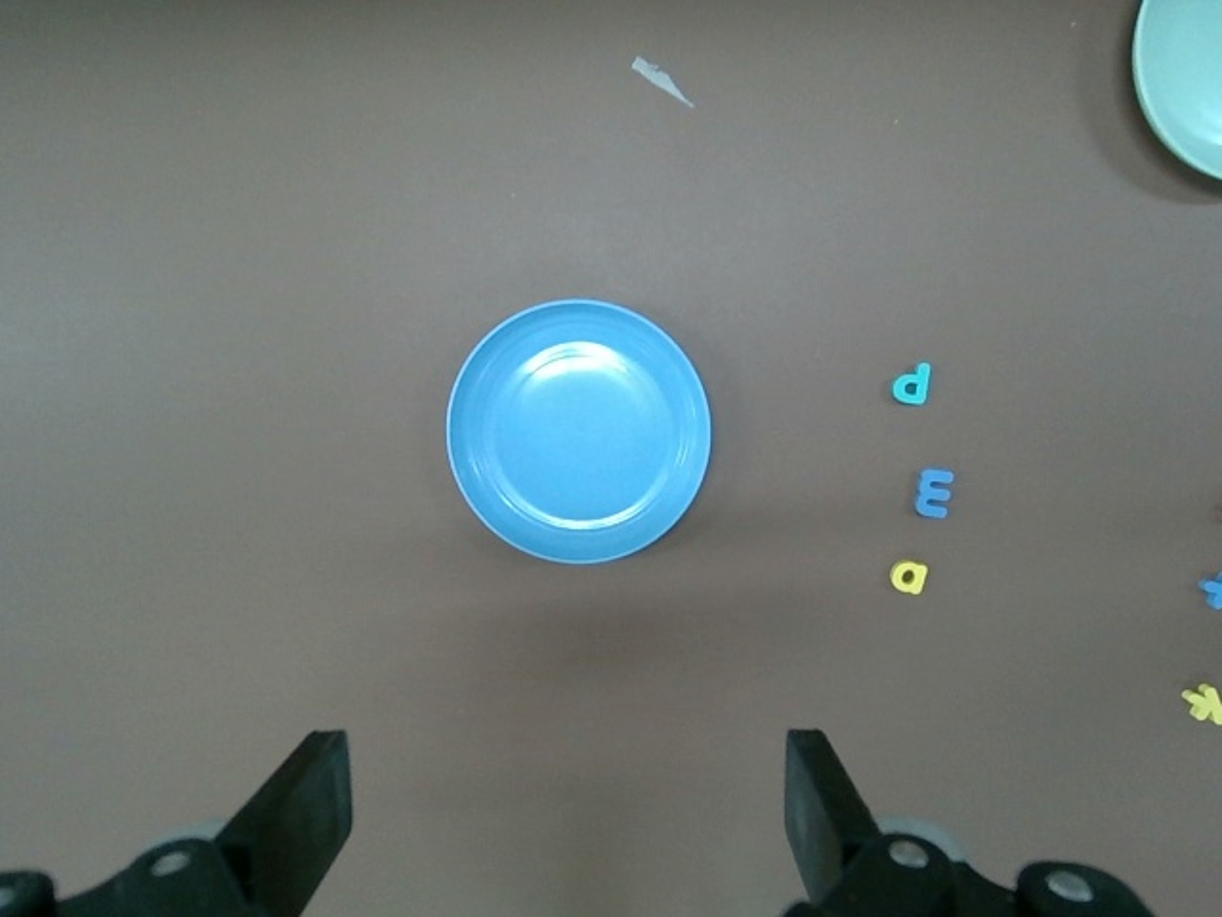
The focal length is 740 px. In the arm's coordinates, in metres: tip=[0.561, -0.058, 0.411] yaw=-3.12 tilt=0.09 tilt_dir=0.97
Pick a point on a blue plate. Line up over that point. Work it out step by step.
Blue plate: at (579, 430)
Going straight down, the gripper lands at: (633, 460)
Offset right in the picture ≈ -0.041 m
Offset up in the picture ≈ 0.023 m
Picture right, in the arm's axes = (cos(yaw), sin(yaw)) = (cos(-3.12), sin(-3.12)) = (-1.000, -0.022)
Picture up, in the arm's axes = (-sin(yaw), cos(yaw)) = (0.022, -1.000)
Move = offset right × picture right + offset up × picture up = -0.041 × (-1.000, -0.022) + 0.023 × (0.022, -1.000) = (0.042, -0.022) m
Goal = tip + move = (0.561, -0.058) + (0.042, -0.022) = (0.603, -0.080) m
Distance to move = √(0.042² + (-0.022)²) = 0.047 m
Lined up to begin with (within 0.02 m)? 0.047 ≥ 0.02, so no
